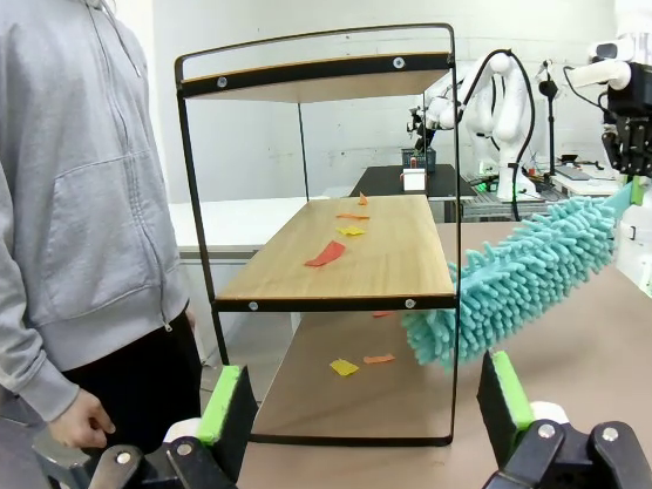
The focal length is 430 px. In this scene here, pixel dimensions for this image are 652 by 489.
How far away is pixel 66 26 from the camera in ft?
1.489

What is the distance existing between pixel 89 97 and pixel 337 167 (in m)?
3.135

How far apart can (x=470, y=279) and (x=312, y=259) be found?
0.510 feet

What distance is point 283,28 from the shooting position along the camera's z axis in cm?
328.3

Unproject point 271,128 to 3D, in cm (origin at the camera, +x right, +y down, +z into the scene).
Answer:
(-43.6, -92.4, 328.8)

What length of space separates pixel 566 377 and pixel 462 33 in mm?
3400

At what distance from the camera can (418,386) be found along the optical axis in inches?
18.09

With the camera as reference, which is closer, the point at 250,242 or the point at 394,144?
the point at 250,242

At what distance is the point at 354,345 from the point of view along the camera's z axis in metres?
0.561

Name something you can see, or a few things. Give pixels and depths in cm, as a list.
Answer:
- grey zip hoodie (63, 164): 46.2 cm

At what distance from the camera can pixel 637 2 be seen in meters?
0.392

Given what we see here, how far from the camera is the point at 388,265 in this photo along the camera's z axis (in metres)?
0.382

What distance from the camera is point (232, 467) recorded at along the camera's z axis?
10.3cm

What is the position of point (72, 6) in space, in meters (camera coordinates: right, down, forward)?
(-0.372, -0.346, 0.471)

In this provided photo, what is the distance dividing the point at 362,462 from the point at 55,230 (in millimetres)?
444

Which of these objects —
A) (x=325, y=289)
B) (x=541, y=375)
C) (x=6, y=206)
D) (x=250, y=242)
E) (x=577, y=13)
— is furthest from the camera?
(x=577, y=13)

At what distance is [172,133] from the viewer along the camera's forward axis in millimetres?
1928
